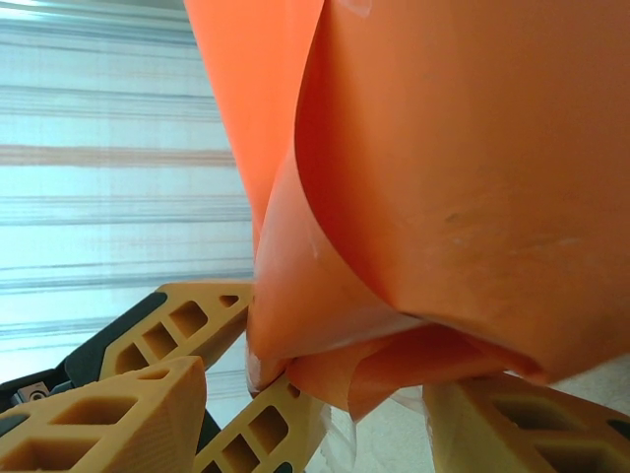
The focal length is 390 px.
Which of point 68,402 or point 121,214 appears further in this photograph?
point 121,214

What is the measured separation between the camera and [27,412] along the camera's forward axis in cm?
6.6

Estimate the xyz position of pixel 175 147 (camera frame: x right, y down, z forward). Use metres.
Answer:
(-0.255, -0.161, 0.718)

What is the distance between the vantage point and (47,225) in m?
0.658

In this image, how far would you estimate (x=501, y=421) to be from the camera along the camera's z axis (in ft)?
0.208

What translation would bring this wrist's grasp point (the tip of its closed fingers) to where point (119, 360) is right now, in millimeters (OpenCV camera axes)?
(-64, 7, 33)

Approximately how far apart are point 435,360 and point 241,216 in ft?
2.268

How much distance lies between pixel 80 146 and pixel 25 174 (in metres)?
0.099

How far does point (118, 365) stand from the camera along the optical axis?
0.126m

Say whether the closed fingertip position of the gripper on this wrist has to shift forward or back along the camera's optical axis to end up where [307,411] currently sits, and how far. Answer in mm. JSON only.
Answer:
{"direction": "forward", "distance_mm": 26}

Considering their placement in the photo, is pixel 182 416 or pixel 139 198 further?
pixel 139 198

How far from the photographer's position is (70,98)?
2.221 ft

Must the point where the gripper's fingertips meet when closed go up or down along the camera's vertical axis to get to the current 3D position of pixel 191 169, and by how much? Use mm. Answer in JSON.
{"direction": "up", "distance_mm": 154}

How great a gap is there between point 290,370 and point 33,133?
0.751 metres

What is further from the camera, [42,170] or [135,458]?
[42,170]

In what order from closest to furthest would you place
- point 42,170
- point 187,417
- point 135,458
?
point 135,458 → point 187,417 → point 42,170

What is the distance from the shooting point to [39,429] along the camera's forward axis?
0.202 feet

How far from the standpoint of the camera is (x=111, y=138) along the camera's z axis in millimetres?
691

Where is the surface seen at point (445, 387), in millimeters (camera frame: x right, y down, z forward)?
(28, 32, 81)

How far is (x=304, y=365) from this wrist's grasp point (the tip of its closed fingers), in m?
0.012

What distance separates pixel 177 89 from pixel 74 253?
349 millimetres

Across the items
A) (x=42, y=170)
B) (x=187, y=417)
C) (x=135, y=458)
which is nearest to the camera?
(x=135, y=458)

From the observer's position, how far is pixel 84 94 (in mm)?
683

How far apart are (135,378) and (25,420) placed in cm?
1.9

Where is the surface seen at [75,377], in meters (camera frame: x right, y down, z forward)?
(-0.077, 0.047, 0.125)

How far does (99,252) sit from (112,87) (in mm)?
299

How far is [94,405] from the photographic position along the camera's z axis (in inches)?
2.85
